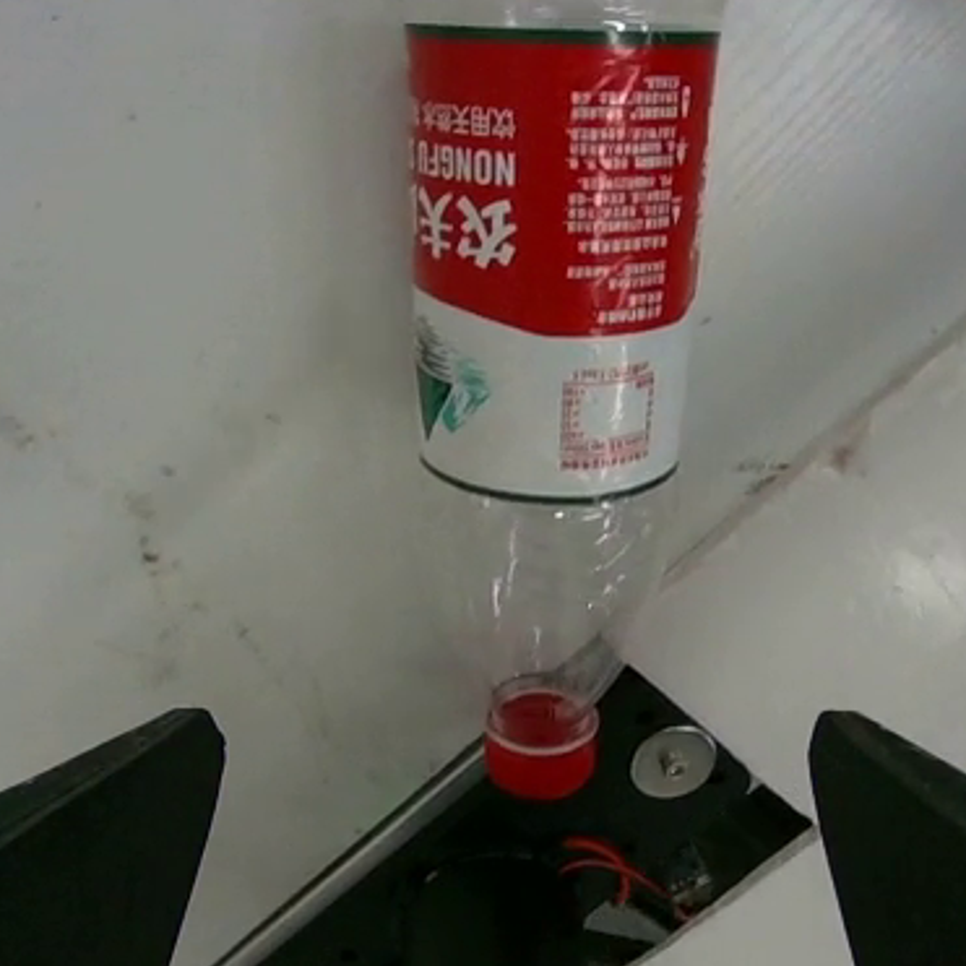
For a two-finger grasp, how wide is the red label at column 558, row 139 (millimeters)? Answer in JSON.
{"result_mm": 56}
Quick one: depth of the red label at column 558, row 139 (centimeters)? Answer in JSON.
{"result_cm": 18.3}
